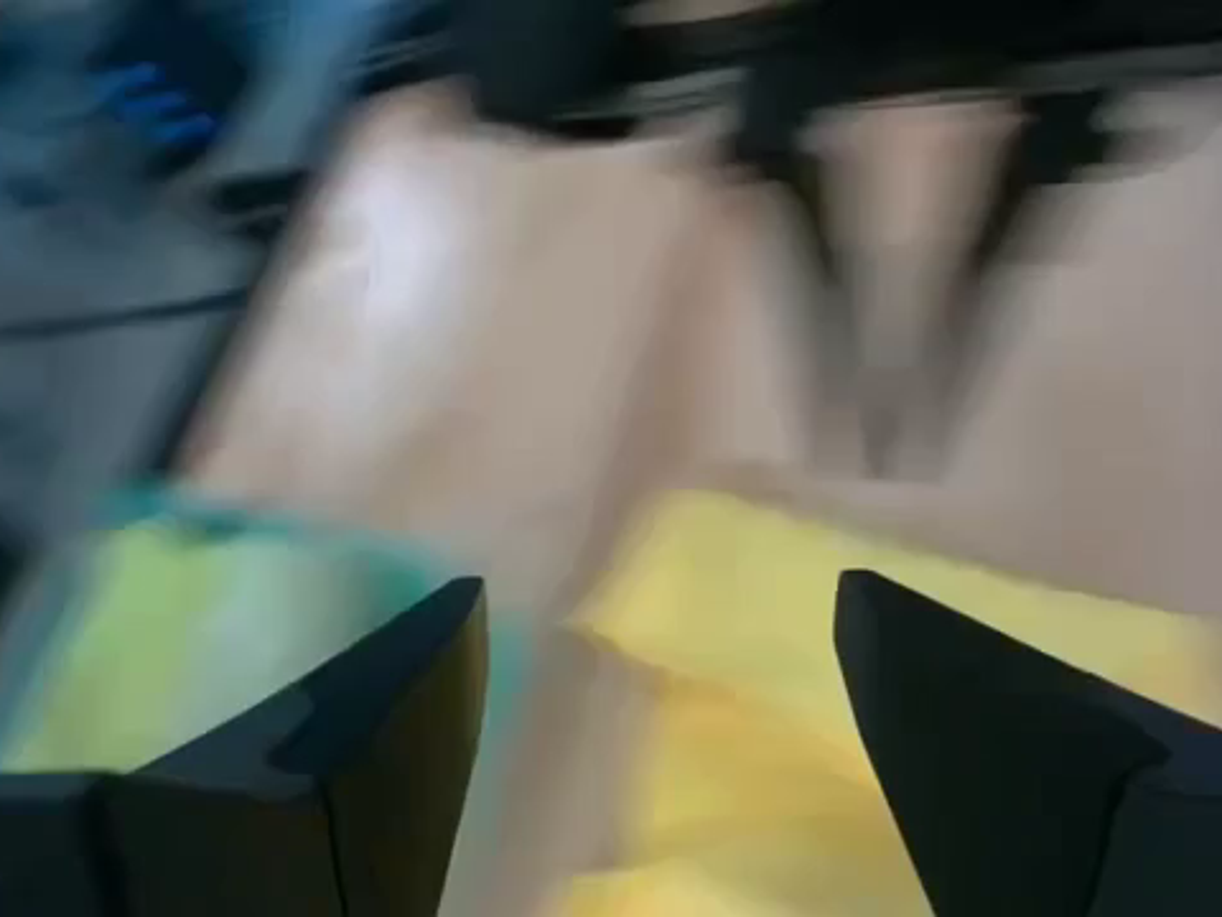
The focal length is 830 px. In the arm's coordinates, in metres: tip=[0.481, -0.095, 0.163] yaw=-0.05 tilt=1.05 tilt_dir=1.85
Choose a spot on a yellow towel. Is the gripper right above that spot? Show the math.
Yellow towel: pixel (757, 826)
Going straight down, the gripper lands at: (915, 837)
Error right in the picture: about -0.045 m
Error up in the picture: about 0.008 m
Picture right, in the arm's axes = (cos(yaw), sin(yaw)) = (cos(-0.05), sin(-0.05)) = (0.999, -0.050)
Picture up, in the arm's axes = (-sin(yaw), cos(yaw)) = (0.050, 0.999)
Move = error right * picture right + error up * picture up = -0.045 * (0.999, -0.050) + 0.008 * (0.050, 0.999) = (-0.045, 0.010) m
New position = tip + move = (0.481, -0.095) + (-0.045, 0.010) = (0.436, -0.085) m
Length of the move = sqrt((-0.045)^2 + 0.010^2) = 0.046 m
Lined up (within 0.02 m)? 0.046 >= 0.02, so no
